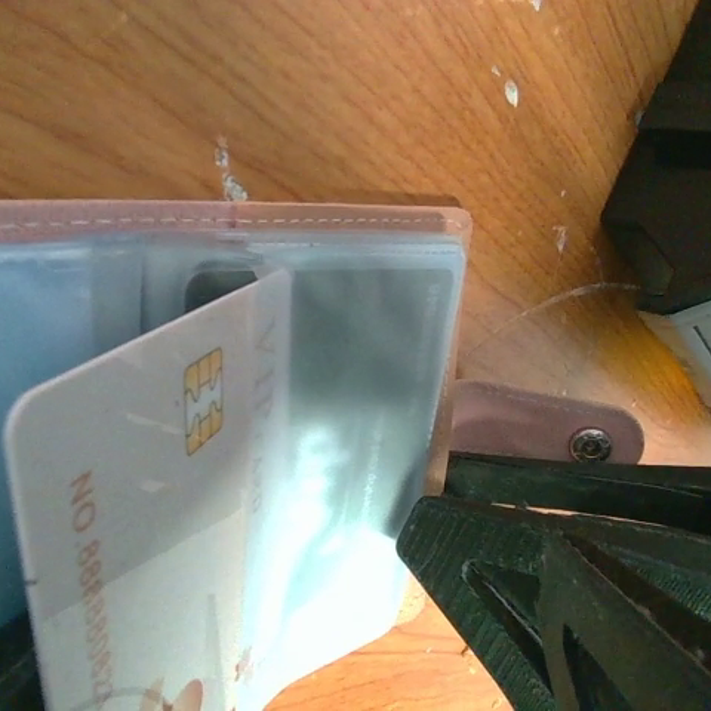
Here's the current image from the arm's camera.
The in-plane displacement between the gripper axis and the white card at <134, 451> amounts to 2.5 cm to the left and 3.5 cm up.
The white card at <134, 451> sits 6.4 cm from the camera.
